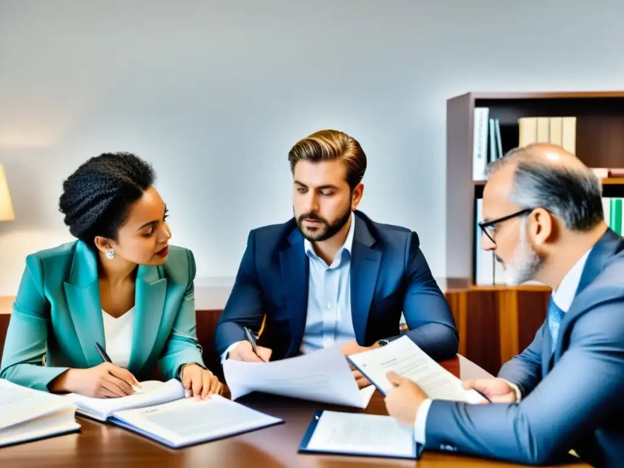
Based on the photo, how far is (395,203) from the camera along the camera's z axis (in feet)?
12.1

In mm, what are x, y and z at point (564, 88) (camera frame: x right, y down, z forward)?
(1452, -839, 3713)

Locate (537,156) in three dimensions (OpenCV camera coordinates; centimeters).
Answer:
(51, -17, 146)

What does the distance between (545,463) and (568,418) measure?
98 mm

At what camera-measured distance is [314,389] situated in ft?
5.10

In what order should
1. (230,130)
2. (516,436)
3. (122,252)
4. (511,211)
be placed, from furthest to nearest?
1. (230,130)
2. (122,252)
3. (511,211)
4. (516,436)

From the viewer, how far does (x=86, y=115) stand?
3502 millimetres

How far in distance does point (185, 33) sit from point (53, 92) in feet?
2.56

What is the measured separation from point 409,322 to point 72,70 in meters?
2.38

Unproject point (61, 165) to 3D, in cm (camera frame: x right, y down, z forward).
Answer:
(-135, -37, 350)

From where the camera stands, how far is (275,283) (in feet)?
7.37

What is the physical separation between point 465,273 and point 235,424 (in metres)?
2.24

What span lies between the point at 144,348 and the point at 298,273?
22.8 inches

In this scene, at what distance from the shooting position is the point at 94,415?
151cm

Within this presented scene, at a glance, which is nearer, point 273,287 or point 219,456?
point 219,456

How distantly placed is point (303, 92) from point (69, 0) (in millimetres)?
1347

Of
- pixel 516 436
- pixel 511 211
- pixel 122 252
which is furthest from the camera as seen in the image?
pixel 122 252

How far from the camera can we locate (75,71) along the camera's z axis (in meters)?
3.49

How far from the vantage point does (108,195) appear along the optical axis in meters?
1.90

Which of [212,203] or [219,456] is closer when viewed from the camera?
[219,456]

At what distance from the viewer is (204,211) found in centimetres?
362

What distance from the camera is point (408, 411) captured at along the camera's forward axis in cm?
134

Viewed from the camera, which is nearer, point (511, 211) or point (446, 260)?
point (511, 211)
